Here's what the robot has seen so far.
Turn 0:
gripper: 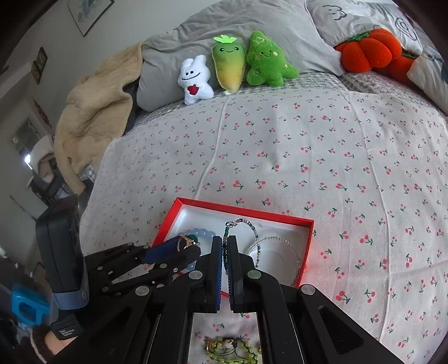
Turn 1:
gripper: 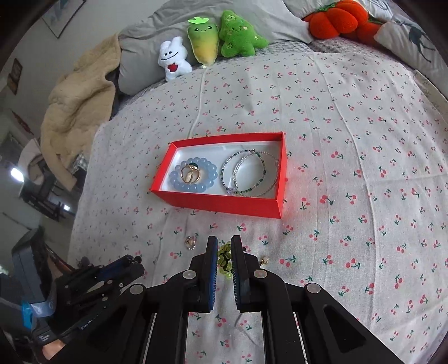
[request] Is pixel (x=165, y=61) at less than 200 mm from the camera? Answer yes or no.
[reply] No
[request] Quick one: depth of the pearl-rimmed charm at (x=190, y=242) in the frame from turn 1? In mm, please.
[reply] 233 mm.
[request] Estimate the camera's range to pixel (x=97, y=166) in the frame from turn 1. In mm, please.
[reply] It's 534 mm away.
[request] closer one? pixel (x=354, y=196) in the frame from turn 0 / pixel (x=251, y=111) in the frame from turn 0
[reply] Pixel (x=354, y=196) in the frame from turn 0 is closer.
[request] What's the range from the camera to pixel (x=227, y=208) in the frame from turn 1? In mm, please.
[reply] It's about 218 mm away.
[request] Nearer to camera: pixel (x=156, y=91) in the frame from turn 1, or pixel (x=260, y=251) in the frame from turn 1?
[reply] It's pixel (x=260, y=251) in the frame from turn 1.
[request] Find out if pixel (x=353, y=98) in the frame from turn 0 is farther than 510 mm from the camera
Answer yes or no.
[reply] No
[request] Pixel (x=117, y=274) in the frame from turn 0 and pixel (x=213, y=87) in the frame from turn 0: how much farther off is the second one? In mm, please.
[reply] It's 363 mm deeper.
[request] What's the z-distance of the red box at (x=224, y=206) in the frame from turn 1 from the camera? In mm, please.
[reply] It's about 210 mm away.
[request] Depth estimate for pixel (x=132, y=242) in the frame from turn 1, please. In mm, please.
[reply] I'd say 266 mm.
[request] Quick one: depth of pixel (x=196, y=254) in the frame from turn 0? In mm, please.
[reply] I'd say 179 mm.
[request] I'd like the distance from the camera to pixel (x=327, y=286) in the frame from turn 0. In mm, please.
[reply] Pixel (x=327, y=286) in the frame from turn 0 sits about 148 mm away.
